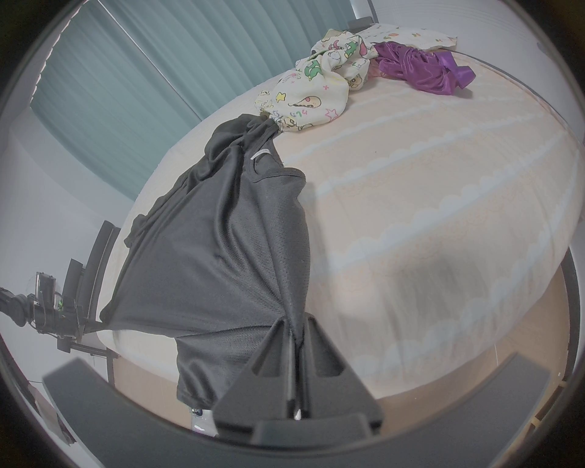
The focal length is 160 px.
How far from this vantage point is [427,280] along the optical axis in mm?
84

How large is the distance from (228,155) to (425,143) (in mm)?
293

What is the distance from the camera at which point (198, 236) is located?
0.18 metres

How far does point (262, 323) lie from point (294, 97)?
1.034 ft

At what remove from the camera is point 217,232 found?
0.16 meters

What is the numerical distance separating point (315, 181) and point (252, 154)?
12.6 centimetres

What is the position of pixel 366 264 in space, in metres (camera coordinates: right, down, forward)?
(0.054, 0.022, 0.107)

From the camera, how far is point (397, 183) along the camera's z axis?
0.12m

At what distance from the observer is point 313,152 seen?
0.19 meters

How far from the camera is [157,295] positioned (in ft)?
0.55

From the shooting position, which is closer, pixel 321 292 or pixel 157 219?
pixel 321 292

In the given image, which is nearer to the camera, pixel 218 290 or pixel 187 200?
pixel 218 290

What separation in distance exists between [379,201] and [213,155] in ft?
0.97

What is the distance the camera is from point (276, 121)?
0.23 meters

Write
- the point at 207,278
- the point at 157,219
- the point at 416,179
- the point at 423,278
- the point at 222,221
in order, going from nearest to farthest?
the point at 423,278, the point at 416,179, the point at 207,278, the point at 222,221, the point at 157,219

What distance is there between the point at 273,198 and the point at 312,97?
0.669 feet

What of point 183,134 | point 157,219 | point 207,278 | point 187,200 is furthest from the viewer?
point 183,134

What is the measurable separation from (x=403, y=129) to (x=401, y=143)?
33 millimetres

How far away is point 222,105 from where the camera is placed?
1.15 meters

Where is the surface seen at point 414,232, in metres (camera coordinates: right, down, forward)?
(0.093, -0.002, 0.101)

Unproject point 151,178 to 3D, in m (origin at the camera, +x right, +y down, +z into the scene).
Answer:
(-0.890, -0.353, 0.762)

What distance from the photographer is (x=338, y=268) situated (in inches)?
4.49

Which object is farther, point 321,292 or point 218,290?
point 218,290
